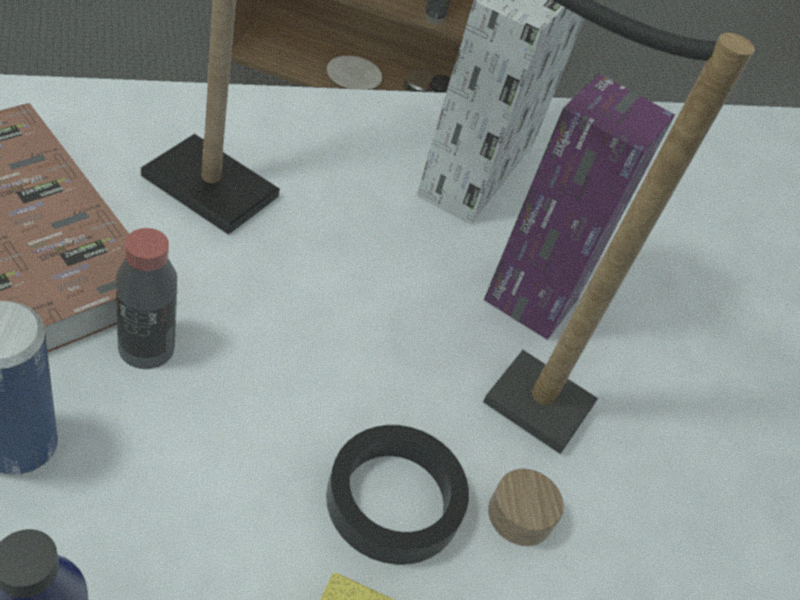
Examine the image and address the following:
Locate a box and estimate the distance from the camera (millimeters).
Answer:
(576, 202), 745 millimeters

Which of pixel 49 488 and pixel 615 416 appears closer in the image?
pixel 49 488

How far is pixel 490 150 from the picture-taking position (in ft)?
2.829

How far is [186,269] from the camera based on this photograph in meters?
0.818

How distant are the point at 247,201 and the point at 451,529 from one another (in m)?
0.363

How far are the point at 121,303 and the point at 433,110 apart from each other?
1.547 feet

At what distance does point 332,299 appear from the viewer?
0.830 m

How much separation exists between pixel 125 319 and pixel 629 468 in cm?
41.8

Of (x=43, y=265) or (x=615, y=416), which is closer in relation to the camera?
(x=43, y=265)

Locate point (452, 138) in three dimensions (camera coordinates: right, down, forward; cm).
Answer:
(4.9, -15.0, 87.5)

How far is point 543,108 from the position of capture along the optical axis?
38.18 inches

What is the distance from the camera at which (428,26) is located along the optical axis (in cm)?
213.2

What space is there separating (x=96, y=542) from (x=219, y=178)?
0.363 m

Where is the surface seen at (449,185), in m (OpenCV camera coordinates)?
(0.048, -0.110, 0.911)

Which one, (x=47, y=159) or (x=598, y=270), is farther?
(x=47, y=159)

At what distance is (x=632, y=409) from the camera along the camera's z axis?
81.8 centimetres

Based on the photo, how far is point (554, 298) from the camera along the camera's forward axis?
816 mm

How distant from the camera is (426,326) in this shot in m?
0.832
